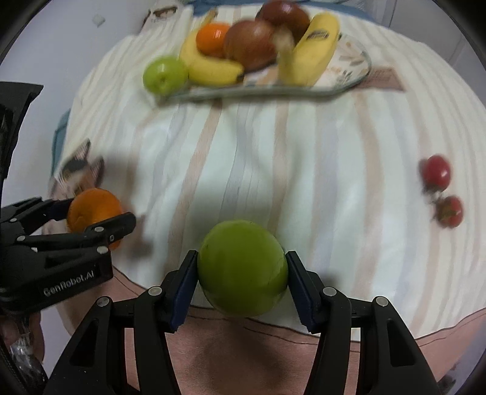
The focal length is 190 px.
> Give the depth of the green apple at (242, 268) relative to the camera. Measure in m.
That's 0.088 m.
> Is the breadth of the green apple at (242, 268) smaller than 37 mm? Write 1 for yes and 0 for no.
0
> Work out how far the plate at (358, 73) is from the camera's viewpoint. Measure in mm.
The plate at (358, 73) sits about 125 mm away.
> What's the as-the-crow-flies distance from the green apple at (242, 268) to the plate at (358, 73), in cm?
roughly 20.4 cm
